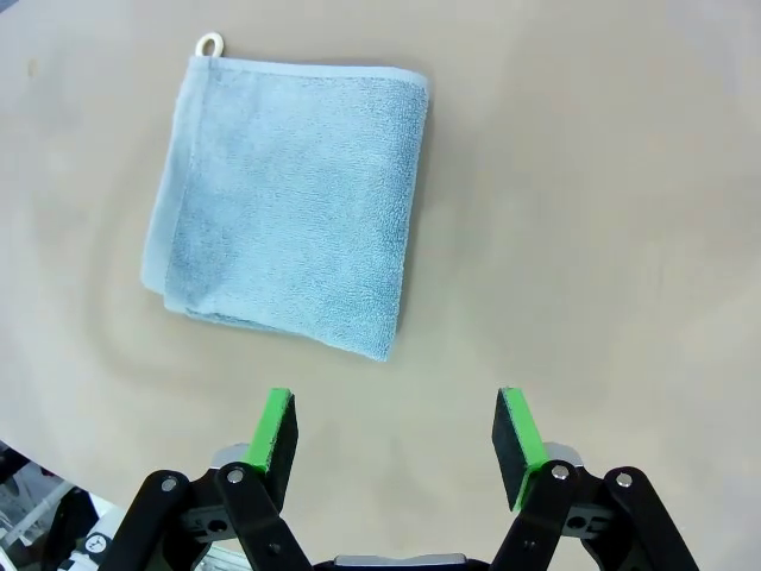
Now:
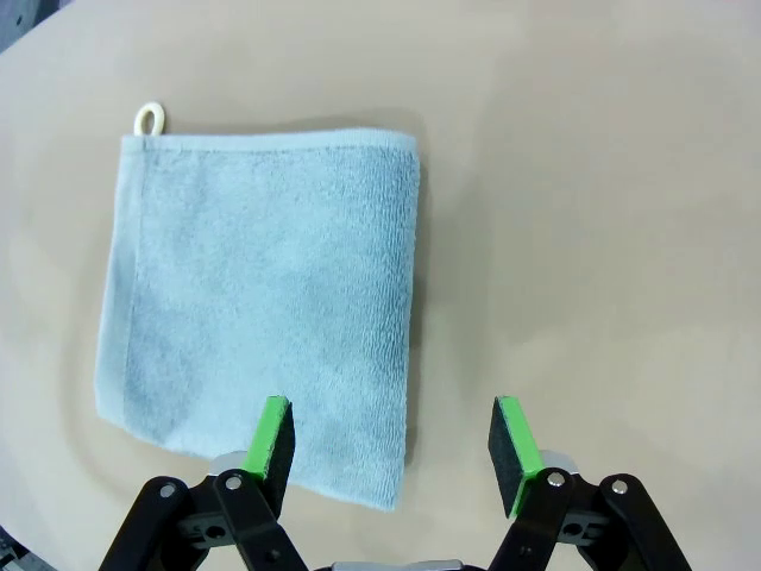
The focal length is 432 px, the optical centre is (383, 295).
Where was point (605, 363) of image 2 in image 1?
[557, 259]
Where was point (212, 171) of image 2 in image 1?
[266, 89]
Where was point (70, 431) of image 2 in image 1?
[91, 317]
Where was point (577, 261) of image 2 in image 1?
[538, 178]
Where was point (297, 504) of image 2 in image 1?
[301, 370]
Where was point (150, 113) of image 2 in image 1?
[211, 41]
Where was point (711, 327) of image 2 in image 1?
[644, 245]
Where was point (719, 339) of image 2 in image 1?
[651, 255]
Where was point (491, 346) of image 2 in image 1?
[470, 236]
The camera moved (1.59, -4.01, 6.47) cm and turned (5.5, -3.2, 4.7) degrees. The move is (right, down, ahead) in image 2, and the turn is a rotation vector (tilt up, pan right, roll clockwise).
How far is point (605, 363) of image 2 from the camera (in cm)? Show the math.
Same point in image 1: (557, 259)
Lens distortion: too large to triangulate
Estimated depth ≈ 18.6 cm
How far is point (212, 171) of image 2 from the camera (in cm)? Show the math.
Same point in image 1: (266, 89)
Lens distortion: too large to triangulate
Estimated depth ≈ 20.3 cm
